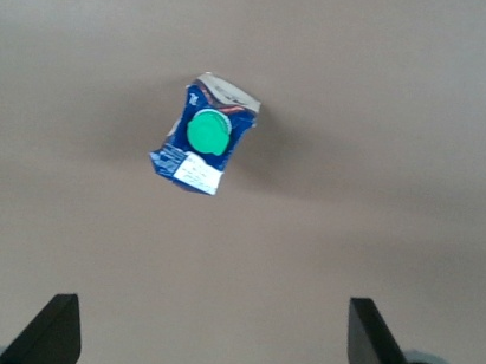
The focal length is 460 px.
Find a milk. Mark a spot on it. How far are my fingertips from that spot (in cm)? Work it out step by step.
Where the fingertips would meet: pixel (218, 309), depth ≈ 16.4 cm
Milk: pixel (206, 136), depth ≈ 35.7 cm
Forward = object depth − fingertip depth = 35.7 − 16.4 = 19.3 cm
Right of the fingertips ≈ -2.2 cm
Down from the fingertips ≈ -6.4 cm
Total distance = √(forward² + right² + down²) = √(19.3² + (-2.2)² + (-6.4)²) = 20.5 cm
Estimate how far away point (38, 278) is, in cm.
60.3
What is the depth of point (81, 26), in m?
0.541
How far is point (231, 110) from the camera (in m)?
0.391
